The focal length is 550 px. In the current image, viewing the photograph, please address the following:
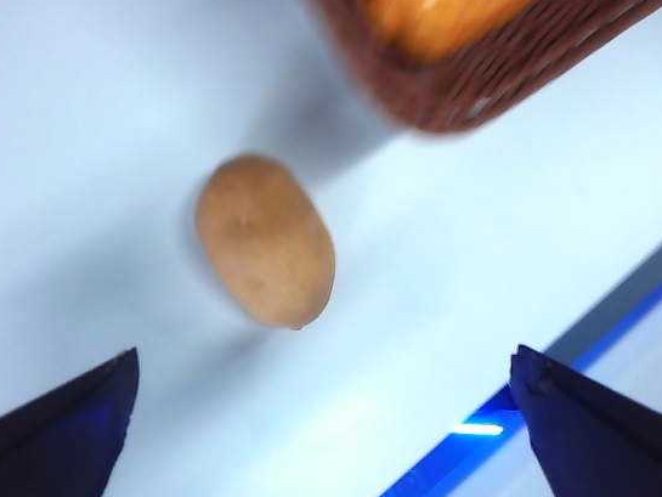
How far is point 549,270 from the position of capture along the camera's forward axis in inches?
13.01

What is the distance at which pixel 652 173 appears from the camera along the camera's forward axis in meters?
0.353

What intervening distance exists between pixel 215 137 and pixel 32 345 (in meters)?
0.149

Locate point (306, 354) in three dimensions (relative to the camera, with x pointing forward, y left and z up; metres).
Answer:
(0.301, 0.013, -0.058)

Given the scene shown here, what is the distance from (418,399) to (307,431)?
0.210 ft

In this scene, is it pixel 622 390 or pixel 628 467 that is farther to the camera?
pixel 622 390

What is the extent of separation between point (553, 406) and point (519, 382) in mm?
15

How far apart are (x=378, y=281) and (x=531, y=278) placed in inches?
3.64

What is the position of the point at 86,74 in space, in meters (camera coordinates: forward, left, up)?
(0.324, 0.142, 0.101)

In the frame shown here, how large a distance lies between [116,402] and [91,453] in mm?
17

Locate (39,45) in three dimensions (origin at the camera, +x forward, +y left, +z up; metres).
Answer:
(0.324, 0.170, 0.119)

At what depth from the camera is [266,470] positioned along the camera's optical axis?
28.7 centimetres

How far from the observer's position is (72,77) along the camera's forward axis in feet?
1.057

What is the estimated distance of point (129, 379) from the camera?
0.110 metres

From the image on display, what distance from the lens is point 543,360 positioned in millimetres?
104

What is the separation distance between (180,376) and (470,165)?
207 mm

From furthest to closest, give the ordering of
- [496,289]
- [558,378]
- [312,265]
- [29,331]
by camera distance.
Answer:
[496,289]
[29,331]
[312,265]
[558,378]

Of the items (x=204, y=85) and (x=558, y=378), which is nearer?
(x=558, y=378)

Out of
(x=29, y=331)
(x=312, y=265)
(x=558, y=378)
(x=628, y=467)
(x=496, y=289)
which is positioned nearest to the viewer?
(x=628, y=467)

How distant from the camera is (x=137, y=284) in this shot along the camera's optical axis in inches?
11.77

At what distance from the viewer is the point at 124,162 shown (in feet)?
1.033

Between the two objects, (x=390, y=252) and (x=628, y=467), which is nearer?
(x=628, y=467)

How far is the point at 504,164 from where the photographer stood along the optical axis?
0.339 meters
